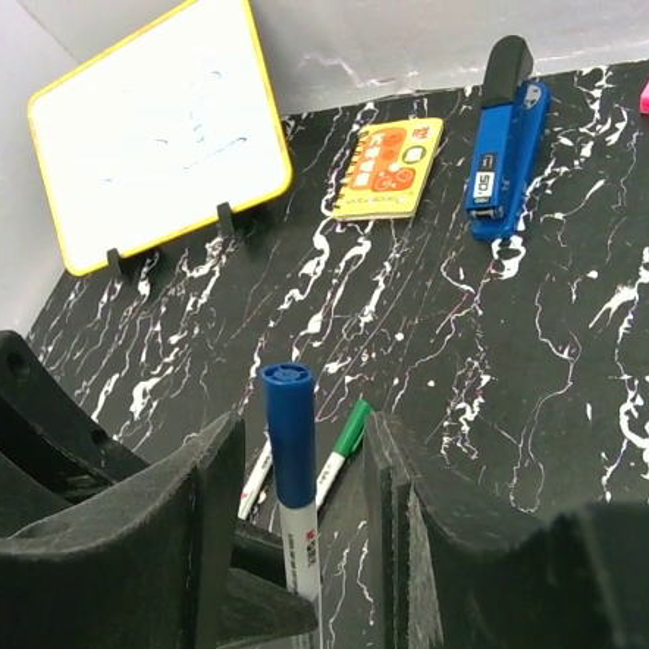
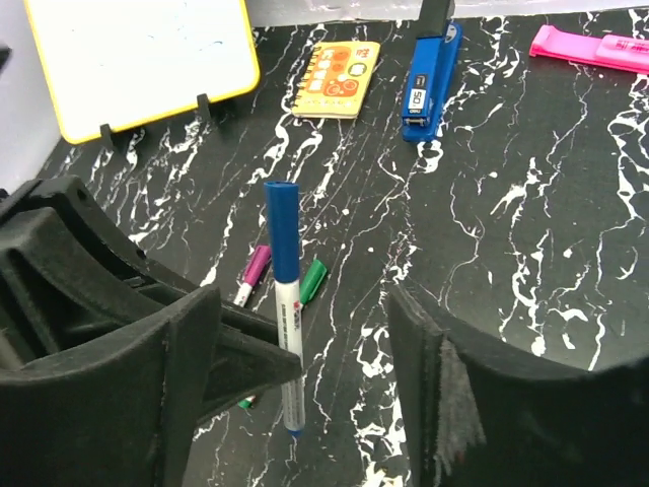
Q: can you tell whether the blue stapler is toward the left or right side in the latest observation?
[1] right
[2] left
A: [1]
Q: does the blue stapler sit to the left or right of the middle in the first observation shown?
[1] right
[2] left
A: [1]
